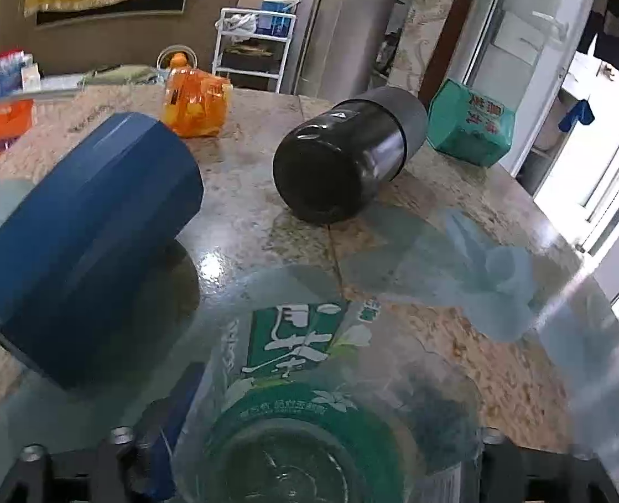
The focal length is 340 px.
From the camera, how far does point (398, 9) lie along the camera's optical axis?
1.336 meters

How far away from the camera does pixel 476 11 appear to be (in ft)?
3.496

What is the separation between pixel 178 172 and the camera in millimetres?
143

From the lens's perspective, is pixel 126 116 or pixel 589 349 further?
pixel 589 349

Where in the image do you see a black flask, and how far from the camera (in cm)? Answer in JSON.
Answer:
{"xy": [352, 155], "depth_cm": 18.7}

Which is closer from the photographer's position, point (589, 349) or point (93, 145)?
point (93, 145)

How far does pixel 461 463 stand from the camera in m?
0.059

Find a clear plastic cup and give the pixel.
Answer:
(327, 472)

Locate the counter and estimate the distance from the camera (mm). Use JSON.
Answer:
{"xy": [428, 301], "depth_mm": 194}

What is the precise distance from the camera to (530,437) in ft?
0.434

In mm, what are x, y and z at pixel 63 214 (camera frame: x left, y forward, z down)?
(88, 99, -15)

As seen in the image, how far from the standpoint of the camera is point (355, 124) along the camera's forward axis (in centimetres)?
20.0

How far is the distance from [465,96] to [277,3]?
125.1cm

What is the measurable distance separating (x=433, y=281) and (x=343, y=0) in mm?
1441

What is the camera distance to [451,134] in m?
0.376

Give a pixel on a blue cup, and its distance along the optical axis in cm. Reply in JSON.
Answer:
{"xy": [85, 244], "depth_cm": 10.2}

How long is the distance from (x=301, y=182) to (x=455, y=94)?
0.299 meters

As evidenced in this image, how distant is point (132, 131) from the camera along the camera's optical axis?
0.129 metres

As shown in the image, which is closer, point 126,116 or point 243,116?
point 126,116

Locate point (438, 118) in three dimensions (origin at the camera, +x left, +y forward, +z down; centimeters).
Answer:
(-17.3, 41.2, -18.3)

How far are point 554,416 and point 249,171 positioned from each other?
275mm
